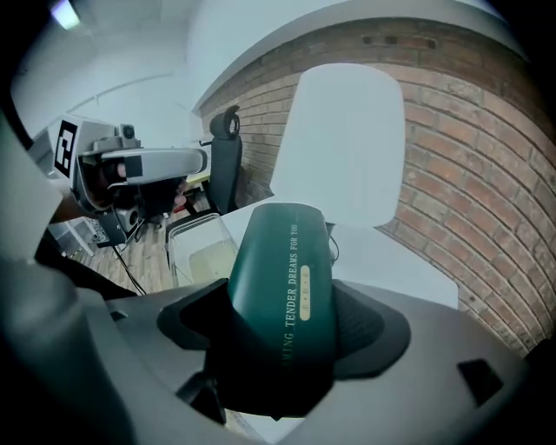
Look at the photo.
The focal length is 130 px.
Which is nearest the camera out of the surface at (328, 172) and the surface at (281, 186)? the surface at (328, 172)
Give me the range from the camera to the tall white tapered bin near (347, 138). 11 centimetres
Give an estimate of the distance between the tall white tapered bin near (347, 138) and the surface at (362, 156). 2 centimetres
How far away does the surface at (362, 156) sit from the point where this was shot? 11 centimetres
Give me the range from the camera to the surface at (261, 154). 81 centimetres
Along the viewing direction, how far away is the surface at (354, 241)? 38 centimetres
Give the 3D distance separating the surface at (162, 250) and the surface at (354, 241). 178 centimetres
